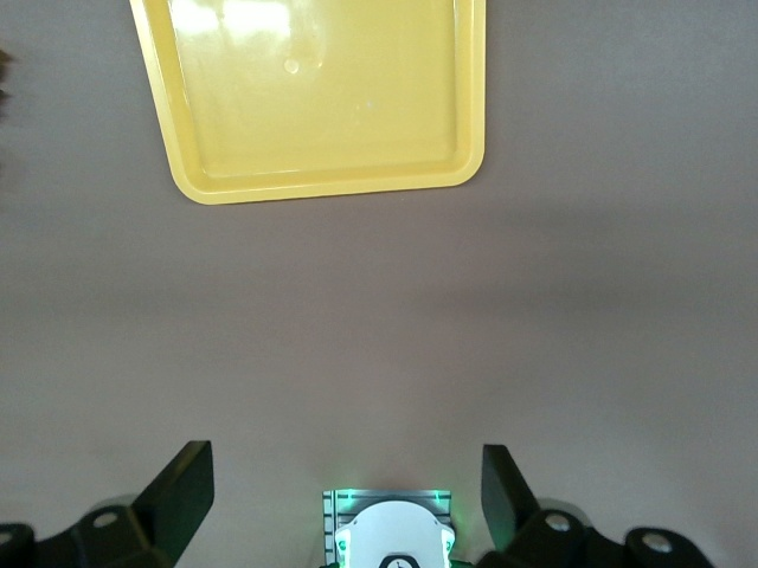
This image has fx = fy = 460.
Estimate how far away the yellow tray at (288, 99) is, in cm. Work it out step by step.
Actual size ≈ 33.3 cm
Edge pixels: (155, 101), (483, 101)
Size in the image = 483 - 155 = 328 px
Depth = focal length · actual size / size in the image = 460 · 33.3 / 328 = 46.7 cm
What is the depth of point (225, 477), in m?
0.69
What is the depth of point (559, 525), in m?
0.10
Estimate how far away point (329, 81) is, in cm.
48.0
